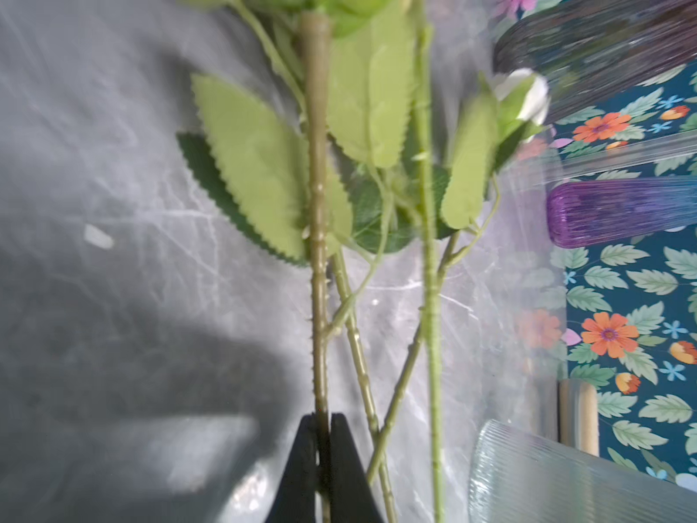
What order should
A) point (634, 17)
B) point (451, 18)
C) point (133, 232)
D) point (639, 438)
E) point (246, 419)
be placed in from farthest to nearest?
point (639, 438), point (634, 17), point (451, 18), point (246, 419), point (133, 232)

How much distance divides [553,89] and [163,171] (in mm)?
358

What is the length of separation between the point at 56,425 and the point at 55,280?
0.028 meters

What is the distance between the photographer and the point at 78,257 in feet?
0.194

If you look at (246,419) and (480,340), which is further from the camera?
(480,340)

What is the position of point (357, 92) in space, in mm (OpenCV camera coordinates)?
(2, -48, 89)

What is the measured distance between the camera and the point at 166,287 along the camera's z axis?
0.237ft

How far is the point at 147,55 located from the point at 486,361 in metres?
0.285

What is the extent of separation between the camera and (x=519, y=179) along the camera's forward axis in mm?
387

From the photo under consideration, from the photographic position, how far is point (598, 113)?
0.613 m

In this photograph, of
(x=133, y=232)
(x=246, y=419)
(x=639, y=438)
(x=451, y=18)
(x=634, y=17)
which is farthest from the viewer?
(x=639, y=438)

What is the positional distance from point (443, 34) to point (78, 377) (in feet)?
0.890

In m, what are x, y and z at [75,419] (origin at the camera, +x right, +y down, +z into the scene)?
(-0.058, 0.032, 0.058)

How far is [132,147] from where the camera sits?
0.068 m

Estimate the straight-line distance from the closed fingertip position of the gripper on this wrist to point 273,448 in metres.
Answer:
0.018

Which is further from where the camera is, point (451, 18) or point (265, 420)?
point (451, 18)

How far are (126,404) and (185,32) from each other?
9.2 cm

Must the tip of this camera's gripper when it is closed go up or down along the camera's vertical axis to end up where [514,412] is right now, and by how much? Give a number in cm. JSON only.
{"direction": "down", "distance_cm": 9.8}

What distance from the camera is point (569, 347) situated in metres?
0.702

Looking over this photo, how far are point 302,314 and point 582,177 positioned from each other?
2.918 ft

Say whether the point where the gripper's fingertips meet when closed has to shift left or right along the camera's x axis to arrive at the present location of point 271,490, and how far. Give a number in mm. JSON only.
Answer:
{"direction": "left", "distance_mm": 17}

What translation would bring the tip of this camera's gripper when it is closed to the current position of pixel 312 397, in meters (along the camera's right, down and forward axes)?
(-0.006, -0.004, 0.015)

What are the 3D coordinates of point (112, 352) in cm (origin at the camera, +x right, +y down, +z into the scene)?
(-5.4, 2.0, 6.3)

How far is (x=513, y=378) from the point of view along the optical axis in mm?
323

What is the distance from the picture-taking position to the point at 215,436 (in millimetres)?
80

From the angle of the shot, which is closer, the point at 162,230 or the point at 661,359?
the point at 162,230

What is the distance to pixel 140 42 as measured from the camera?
0.070 m
